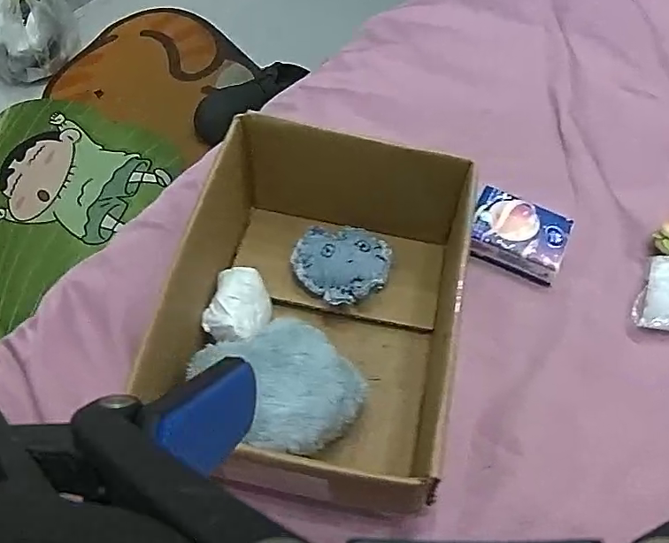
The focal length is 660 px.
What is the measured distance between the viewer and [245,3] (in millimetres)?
1367

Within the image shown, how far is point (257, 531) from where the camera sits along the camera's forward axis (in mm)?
70

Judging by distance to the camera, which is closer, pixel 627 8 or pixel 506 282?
pixel 506 282

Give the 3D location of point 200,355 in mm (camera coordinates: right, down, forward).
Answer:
(-74, 46, 352)

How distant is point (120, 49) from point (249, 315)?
3.429 ft

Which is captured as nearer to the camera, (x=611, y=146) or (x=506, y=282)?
(x=506, y=282)

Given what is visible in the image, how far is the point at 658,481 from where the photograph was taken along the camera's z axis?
36.6cm

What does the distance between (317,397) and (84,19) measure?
1.266 m

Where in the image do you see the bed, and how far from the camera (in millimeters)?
(657, 94), 555 millimeters

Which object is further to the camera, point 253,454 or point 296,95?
point 296,95

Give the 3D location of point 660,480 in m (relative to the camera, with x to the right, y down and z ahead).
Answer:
(0.199, 0.139, 0.366)

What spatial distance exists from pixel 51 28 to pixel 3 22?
10.2cm

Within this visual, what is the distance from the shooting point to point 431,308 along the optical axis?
430mm

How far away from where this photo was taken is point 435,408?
325 millimetres

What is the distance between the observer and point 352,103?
53.8 cm

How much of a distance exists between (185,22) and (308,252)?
1.057m

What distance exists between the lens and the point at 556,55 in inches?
22.52

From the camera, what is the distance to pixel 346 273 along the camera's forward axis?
42.4cm

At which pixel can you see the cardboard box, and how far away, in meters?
(338,182), 0.431 meters
